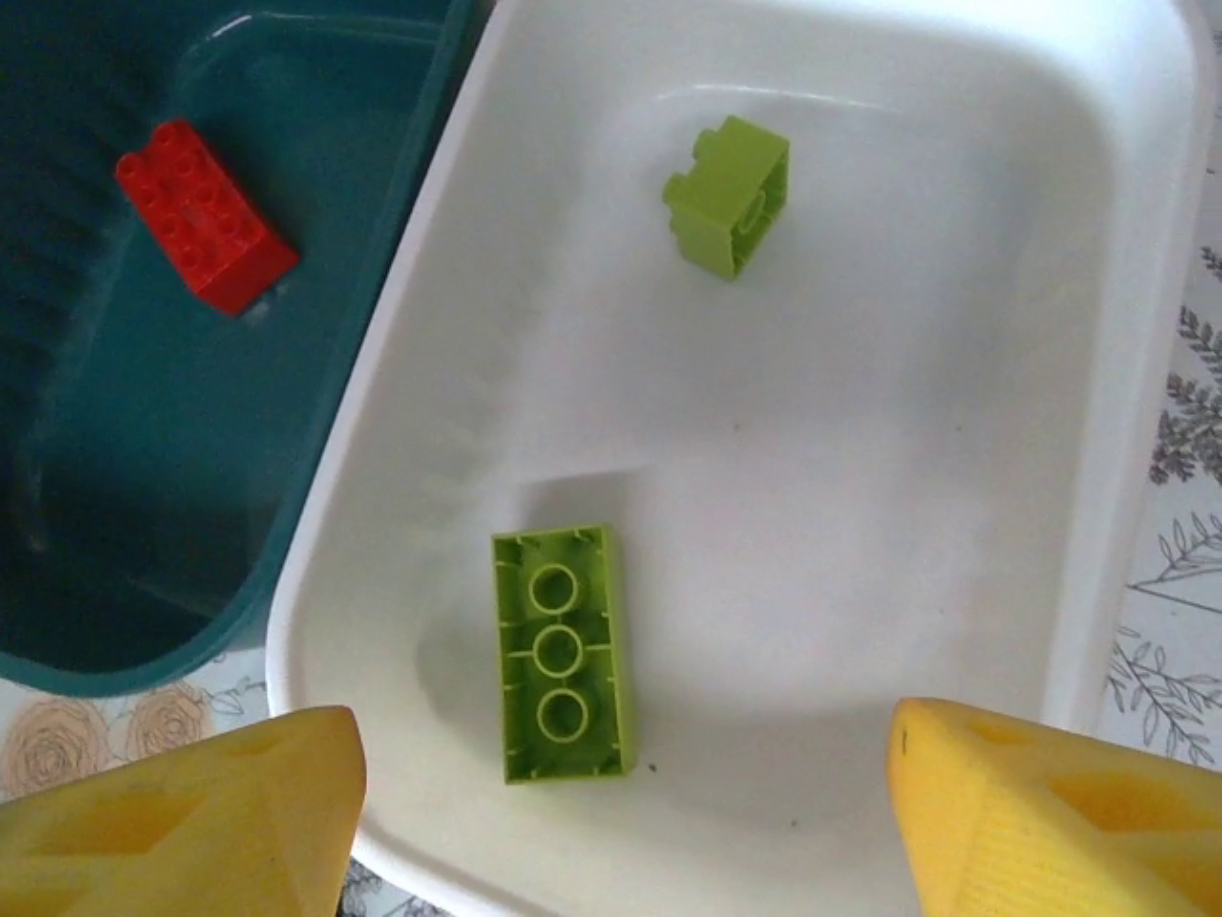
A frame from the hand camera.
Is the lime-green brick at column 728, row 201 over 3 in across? no
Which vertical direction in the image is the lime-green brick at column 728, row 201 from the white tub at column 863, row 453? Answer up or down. up
